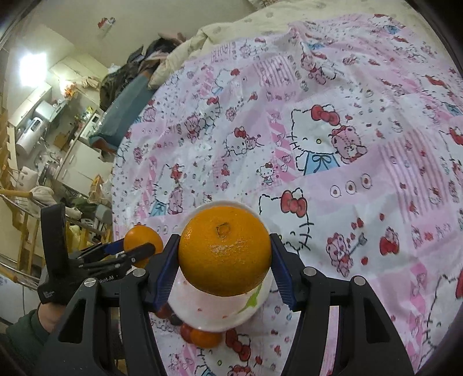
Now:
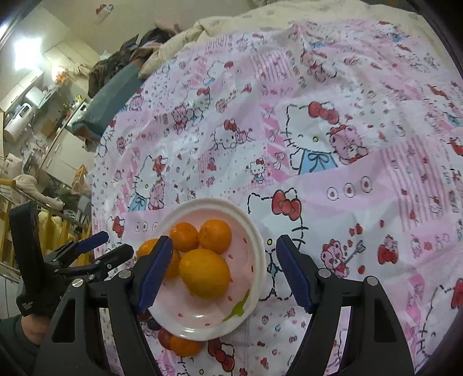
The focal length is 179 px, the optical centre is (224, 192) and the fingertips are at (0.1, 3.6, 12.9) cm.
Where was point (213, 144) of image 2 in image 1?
[225, 151]
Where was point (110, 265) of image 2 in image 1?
[133, 259]
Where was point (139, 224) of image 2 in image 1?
[160, 228]
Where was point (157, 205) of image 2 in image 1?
[176, 209]
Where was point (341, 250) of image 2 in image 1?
[345, 243]
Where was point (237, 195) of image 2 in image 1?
[249, 197]
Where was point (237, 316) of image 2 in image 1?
[251, 307]
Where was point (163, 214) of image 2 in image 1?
[182, 218]
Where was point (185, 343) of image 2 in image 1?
[204, 336]
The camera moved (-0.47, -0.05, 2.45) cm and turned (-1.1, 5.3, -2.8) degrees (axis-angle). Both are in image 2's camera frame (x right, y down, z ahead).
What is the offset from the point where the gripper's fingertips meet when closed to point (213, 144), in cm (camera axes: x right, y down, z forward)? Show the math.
Match in image 1: (225, 151)
Lens distortion: small
With the camera's turn undone = (225, 151) rotated by (1.1, -5.3, 2.8) degrees = (210, 147)
Shift in x = 210 - 213 = -3 px, too small to triangulate
Estimated depth: about 28.4 cm
Right of the camera: about -1.8 cm
Down from the camera: about -7.9 cm
From the fingertips = (right, down, depth) - fingertips = (-1.8, -7.9, 28.4) - (0.1, 3.6, 12.9) = (-1.9, -11.5, 15.5) cm
Between the fingers? no
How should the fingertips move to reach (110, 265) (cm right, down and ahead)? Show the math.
Match in image 1: (133, 259)
Lens distortion: large, but it has little effect on this depth
With the camera's turn undone = (133, 259) rotated by (1.1, -5.3, 2.8) degrees = (108, 254)
Shift in y = 254 - 265 = -11 px
Pixels from centre = 254 - 192 = 62 px
Depth = (focal length * move down - pixels from centre * move ahead) / shift = (179 * (-0.05) - 62 * 2.45) / (-11) = (-8.95 - 151.9) / (-11) = -160.85 / (-11) = 14.6 cm
Right of the camera: about -11.8 cm
Down from the camera: about 7.6 cm
From the fingertips = (right, down, depth) - fingertips = (-11.8, 7.6, 14.6) - (0.1, 3.6, 12.9) = (-11.9, 4.0, 1.7) cm
Between the fingers? no
